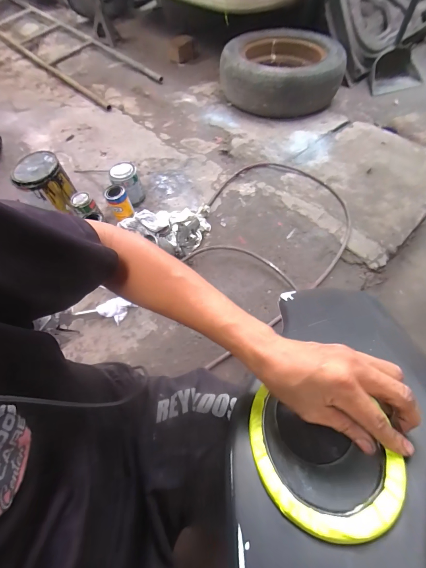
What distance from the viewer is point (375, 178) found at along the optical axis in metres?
1.05

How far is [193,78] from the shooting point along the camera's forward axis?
60.90 inches

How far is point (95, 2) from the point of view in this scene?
67.51 inches

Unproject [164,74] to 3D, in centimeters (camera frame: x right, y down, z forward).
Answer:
(-28.4, -123.4, 159.4)

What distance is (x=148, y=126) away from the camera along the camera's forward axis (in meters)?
1.34

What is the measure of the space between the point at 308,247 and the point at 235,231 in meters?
0.26

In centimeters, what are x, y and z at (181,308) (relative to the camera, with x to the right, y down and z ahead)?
(-3.7, 2.9, 31.3)

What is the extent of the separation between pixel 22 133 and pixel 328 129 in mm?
1470

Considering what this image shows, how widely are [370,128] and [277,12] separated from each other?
2.673ft

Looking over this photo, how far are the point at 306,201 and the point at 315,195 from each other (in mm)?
44

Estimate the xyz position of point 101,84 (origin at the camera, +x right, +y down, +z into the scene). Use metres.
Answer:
(-0.638, -1.145, 1.550)

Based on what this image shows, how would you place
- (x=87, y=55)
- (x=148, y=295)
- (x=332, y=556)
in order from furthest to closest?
(x=87, y=55) > (x=148, y=295) > (x=332, y=556)

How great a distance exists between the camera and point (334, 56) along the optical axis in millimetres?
1185

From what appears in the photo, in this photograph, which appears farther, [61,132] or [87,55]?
[87,55]

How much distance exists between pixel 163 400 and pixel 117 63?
2040mm

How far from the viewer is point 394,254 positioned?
0.90m

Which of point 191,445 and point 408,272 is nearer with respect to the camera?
point 191,445

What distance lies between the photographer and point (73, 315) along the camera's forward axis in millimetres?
766

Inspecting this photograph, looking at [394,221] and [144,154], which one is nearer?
[394,221]

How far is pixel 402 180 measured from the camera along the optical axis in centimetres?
103.3

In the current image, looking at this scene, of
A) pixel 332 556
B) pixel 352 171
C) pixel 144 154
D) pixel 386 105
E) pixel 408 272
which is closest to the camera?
pixel 332 556

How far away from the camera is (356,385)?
0.768 feet

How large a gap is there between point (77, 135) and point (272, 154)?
917mm
